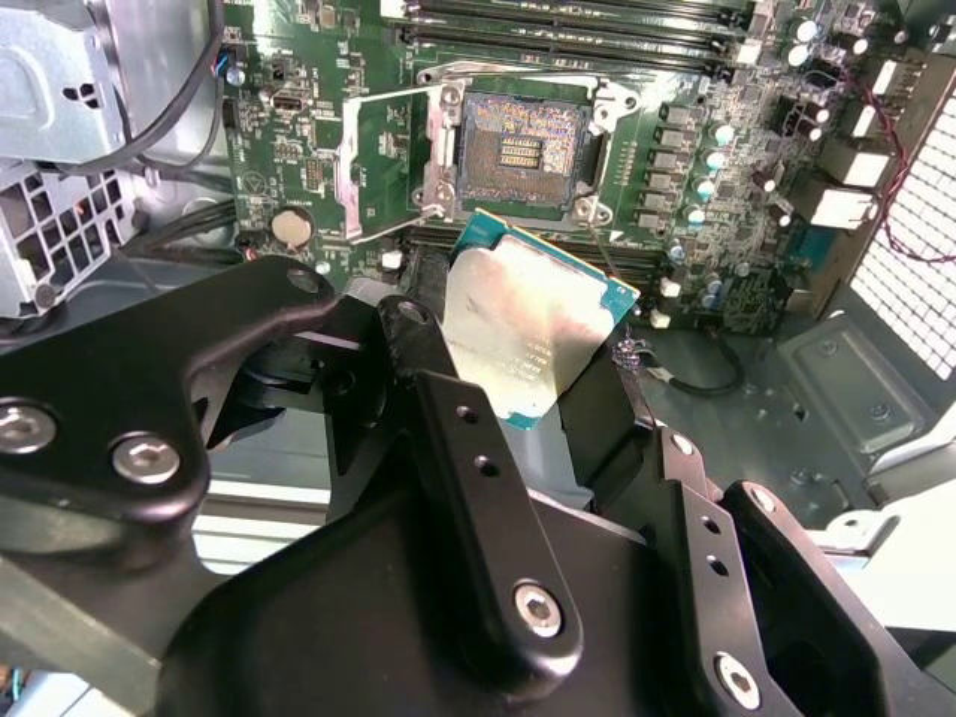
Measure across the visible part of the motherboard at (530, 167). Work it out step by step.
True size ≈ 30.5 cm
Endpoints: (232, 167), (886, 167)
Size in pixels = 886 - 232 = 654 px
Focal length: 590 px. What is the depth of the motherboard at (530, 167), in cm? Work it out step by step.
Distance = focal length · true size / size in pixels = 590 · 30.5 / 654 = 27.5 cm
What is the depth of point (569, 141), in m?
0.281
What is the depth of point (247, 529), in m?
0.218
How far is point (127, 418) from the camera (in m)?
0.066
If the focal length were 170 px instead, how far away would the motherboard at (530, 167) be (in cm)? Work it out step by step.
Distance = focal length · true size / size in pixels = 170 · 30.5 / 654 = 7.9 cm
